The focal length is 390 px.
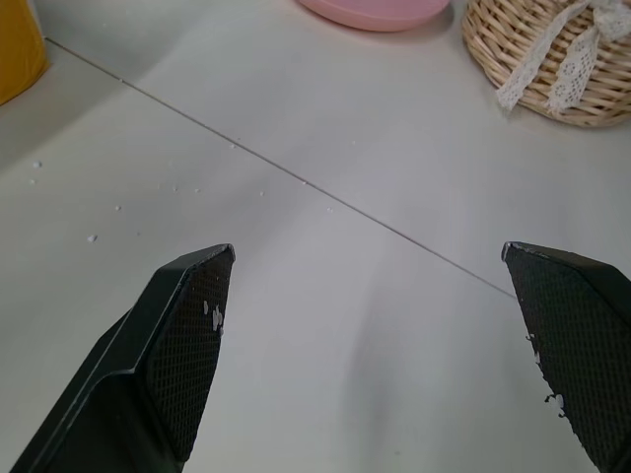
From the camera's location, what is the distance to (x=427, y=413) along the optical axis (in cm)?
20.5

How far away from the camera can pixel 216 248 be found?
0.09m

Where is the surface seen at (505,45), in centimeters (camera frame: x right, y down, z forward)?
(17.0, -16.7, 33.5)

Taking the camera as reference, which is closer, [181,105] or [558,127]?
[181,105]

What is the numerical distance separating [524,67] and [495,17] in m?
0.05

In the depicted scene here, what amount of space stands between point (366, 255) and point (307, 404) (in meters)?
0.10

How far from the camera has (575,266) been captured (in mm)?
76

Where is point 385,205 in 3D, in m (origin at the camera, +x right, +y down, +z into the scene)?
(0.053, -0.022, 0.276)

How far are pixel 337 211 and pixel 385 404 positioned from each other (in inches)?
4.83

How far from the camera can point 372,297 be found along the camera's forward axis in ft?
0.78

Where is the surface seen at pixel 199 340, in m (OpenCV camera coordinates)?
(-0.022, 0.020, 0.076)

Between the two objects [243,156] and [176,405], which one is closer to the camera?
[176,405]

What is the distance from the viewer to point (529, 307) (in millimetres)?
90

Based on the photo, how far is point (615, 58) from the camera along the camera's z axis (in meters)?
0.31

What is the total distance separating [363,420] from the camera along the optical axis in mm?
197

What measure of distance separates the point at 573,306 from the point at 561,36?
1.090 feet

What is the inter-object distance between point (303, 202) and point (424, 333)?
0.367ft

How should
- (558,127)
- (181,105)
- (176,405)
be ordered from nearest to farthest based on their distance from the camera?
1. (176,405)
2. (181,105)
3. (558,127)

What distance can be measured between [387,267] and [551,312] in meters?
0.17

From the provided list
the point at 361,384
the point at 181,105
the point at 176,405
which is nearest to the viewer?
the point at 176,405

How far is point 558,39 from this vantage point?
312mm

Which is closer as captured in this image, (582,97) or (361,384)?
(361,384)

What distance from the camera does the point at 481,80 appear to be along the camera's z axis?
1.274ft
